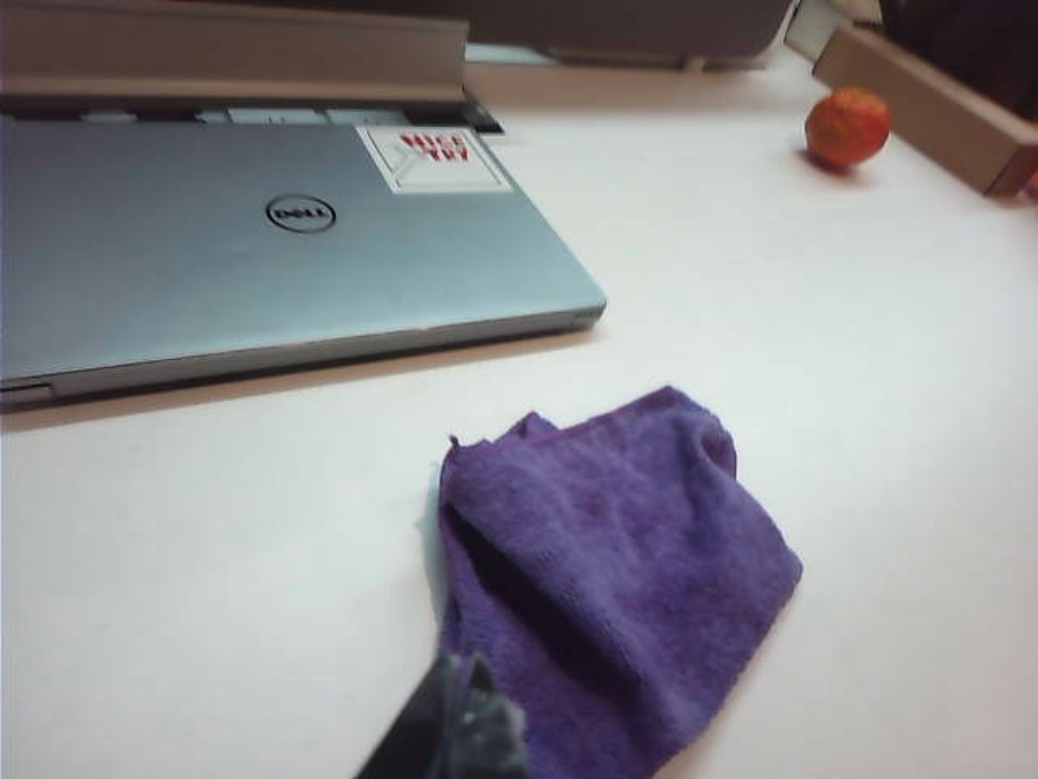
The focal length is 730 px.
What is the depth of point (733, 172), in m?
0.690
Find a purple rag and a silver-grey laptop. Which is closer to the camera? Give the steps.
Purple rag: at (621, 576), depth ≈ 31.8 cm
Silver-grey laptop: at (179, 250), depth ≈ 39.5 cm
Depths: 31.8 < 39.5
Closer to the camera: purple rag
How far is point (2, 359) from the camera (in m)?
0.318
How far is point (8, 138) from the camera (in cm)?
43.1
